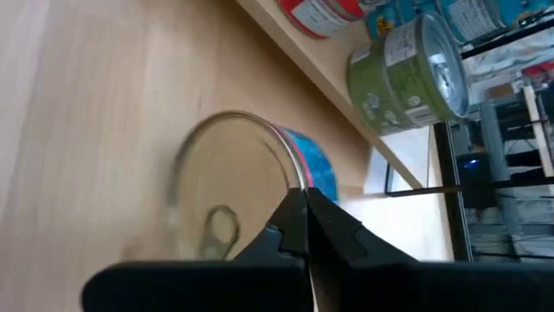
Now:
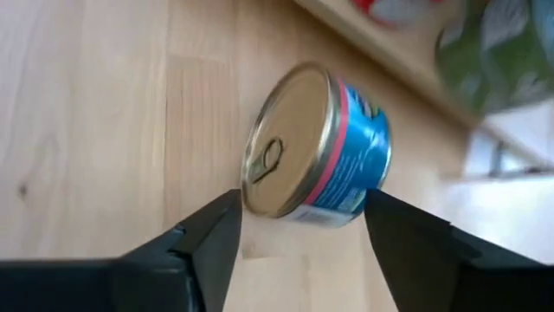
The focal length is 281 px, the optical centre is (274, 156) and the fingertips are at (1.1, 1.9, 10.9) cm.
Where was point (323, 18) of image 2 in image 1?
[252, 11]
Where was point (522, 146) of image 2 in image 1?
[401, 166]
